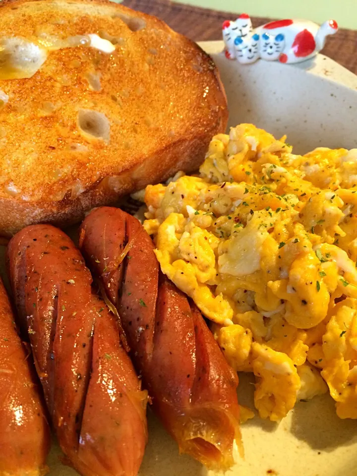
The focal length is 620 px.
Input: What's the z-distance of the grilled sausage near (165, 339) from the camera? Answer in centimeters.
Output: 19.0 cm
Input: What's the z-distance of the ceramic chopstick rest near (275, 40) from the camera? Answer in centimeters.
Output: 25.8 cm
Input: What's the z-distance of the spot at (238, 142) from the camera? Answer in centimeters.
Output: 22.6 cm
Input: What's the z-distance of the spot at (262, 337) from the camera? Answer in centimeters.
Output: 20.0 cm
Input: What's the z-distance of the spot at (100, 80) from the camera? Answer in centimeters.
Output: 24.1 cm
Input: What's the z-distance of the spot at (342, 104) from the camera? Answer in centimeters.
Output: 25.7 cm
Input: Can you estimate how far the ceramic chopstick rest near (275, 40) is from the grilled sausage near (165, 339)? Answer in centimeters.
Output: 14.0 cm
